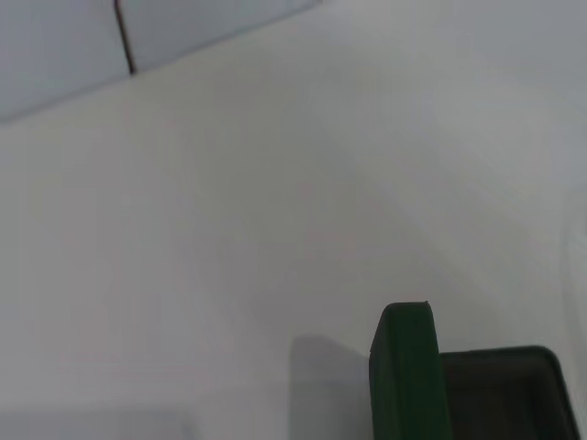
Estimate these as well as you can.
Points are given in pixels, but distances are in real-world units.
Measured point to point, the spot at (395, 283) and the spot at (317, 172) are 80 millimeters apart.
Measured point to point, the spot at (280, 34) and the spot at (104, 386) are 252 millimeters apart.
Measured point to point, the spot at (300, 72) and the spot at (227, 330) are 180 millimeters apart.
